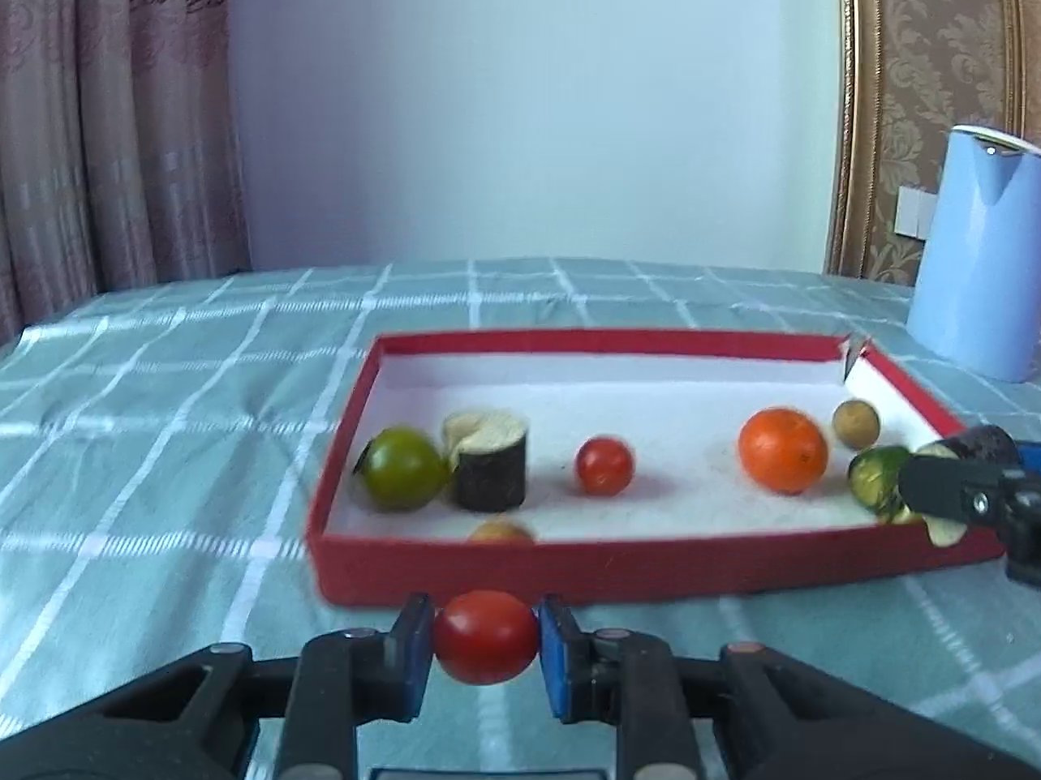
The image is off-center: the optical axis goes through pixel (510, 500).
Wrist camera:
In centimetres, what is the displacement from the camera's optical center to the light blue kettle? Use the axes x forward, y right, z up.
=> [39.5, 45.6, 18.8]
